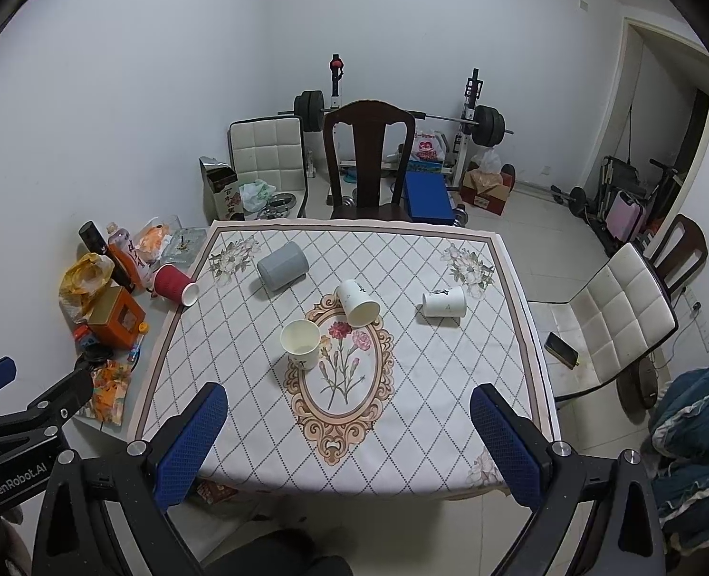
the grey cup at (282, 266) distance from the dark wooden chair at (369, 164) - 34.9 inches
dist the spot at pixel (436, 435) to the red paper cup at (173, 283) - 26.3 inches
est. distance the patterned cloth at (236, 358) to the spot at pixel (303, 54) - 85.0 inches
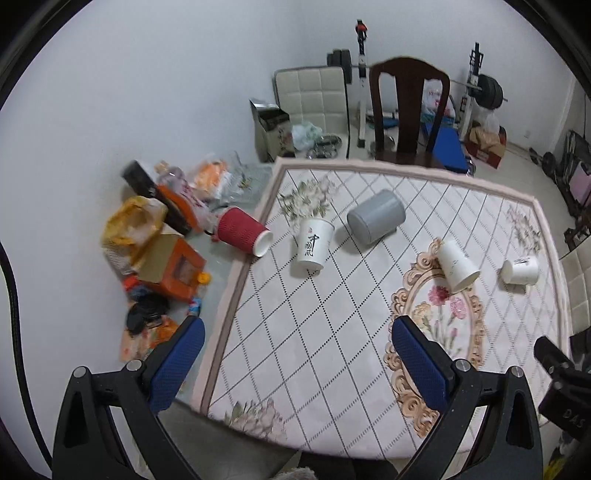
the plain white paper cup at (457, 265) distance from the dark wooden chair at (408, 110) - 37.1 inches
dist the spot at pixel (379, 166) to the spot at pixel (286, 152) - 23.9 inches
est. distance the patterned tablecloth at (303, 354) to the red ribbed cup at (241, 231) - 10.7 inches
